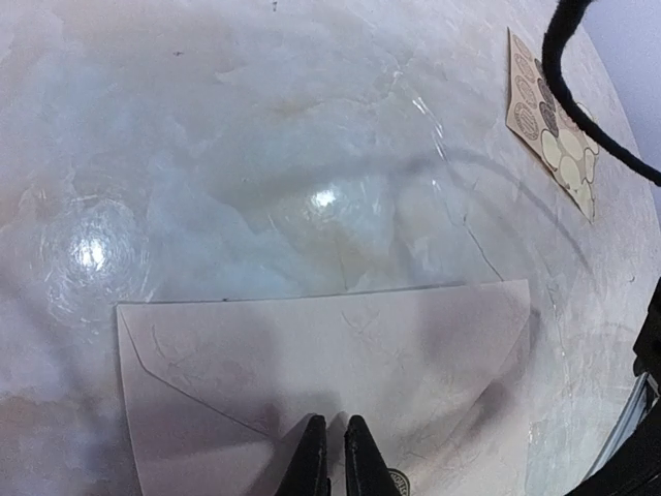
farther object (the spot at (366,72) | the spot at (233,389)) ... The spot at (366,72).
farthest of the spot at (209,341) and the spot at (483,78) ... The spot at (483,78).
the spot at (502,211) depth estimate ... 15.8cm.
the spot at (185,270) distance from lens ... 8.9cm.
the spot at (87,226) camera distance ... 7.8cm.
